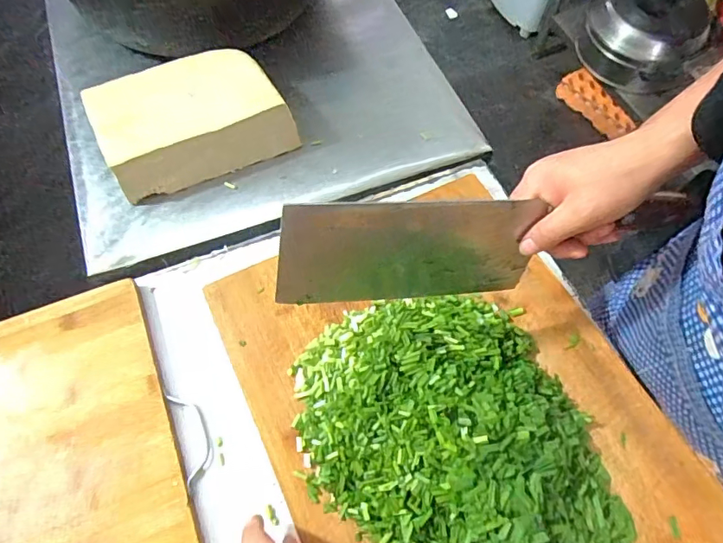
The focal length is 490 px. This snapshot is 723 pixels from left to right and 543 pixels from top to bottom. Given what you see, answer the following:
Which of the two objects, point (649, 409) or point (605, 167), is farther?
point (649, 409)

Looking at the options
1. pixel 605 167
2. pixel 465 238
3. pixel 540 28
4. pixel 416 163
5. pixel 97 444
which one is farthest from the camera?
pixel 540 28

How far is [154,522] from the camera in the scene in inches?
15.52

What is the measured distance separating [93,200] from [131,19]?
0.252m

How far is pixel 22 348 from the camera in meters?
0.458

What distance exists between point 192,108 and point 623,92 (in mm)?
1380

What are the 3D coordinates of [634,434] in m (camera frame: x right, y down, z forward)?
(0.241, 0.144, 0.431)

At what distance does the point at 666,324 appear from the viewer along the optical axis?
0.406 metres

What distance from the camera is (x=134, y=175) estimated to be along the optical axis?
1.750 feet

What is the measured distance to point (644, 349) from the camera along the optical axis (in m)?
0.439

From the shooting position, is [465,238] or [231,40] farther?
[231,40]

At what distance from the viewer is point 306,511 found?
40.3 cm

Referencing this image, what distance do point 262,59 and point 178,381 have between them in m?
0.439

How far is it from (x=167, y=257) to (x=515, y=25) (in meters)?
1.908

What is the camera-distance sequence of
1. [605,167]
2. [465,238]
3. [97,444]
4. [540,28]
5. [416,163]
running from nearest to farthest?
[605,167] → [465,238] → [97,444] → [416,163] → [540,28]

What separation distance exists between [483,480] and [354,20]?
2.034 feet

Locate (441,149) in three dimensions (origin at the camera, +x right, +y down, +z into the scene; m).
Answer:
(0.103, -0.157, 0.626)

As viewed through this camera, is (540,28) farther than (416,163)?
Yes

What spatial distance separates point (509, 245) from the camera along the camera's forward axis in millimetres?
388

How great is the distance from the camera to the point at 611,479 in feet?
1.364

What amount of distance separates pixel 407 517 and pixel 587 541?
138 millimetres

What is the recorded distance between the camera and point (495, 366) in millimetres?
434

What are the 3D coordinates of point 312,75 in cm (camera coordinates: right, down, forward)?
(-6.6, -26.5, 65.9)
